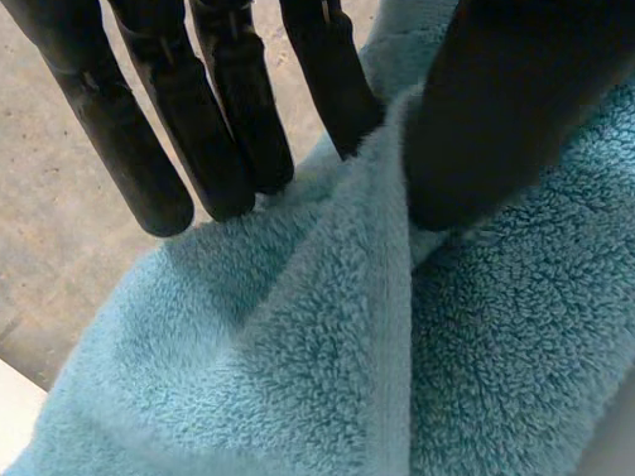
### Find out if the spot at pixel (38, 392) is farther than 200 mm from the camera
Yes.

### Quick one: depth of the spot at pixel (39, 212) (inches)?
17.8

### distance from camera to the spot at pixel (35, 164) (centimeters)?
44.5

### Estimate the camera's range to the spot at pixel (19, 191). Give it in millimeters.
445

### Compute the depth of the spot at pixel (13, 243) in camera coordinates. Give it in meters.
0.450

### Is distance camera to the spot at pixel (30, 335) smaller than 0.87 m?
Yes.

